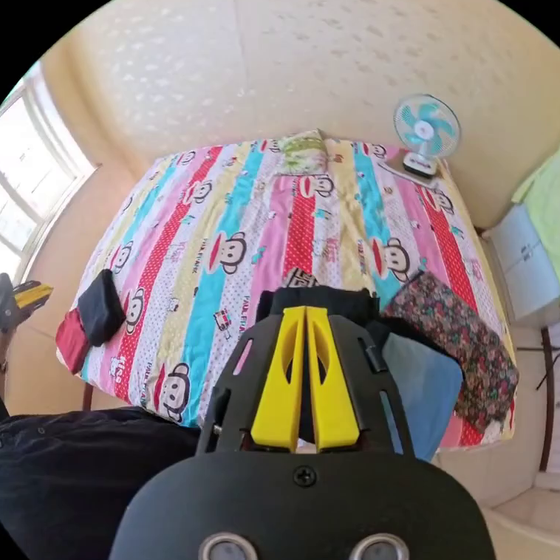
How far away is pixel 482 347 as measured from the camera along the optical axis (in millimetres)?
529

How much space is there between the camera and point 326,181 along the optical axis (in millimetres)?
1114

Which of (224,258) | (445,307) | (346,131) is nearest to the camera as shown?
(445,307)

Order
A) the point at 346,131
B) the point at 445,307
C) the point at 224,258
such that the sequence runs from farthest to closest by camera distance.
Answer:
the point at 346,131
the point at 224,258
the point at 445,307

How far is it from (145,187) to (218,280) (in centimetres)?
128.4

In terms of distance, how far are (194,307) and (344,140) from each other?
5.122 ft

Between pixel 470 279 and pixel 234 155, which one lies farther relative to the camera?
pixel 234 155

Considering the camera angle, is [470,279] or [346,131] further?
[346,131]

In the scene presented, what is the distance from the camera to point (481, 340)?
0.544 metres

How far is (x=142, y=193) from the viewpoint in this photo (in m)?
1.385

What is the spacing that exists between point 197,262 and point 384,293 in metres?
0.827

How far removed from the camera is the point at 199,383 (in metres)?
0.647

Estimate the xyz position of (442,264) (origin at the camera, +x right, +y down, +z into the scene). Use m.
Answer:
(0.740, -0.103, 0.763)

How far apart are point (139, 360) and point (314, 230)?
3.162ft

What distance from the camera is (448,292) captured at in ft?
2.233

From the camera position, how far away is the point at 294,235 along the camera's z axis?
92.9 cm

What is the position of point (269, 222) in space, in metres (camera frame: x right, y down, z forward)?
(-0.055, -0.279, 0.991)

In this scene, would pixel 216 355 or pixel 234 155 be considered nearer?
pixel 216 355

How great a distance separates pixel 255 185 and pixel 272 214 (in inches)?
11.58

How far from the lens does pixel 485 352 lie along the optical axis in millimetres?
514

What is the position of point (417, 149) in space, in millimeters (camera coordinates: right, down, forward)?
(940, -992, 1122)

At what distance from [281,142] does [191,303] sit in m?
1.254

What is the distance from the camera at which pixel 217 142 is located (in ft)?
5.033
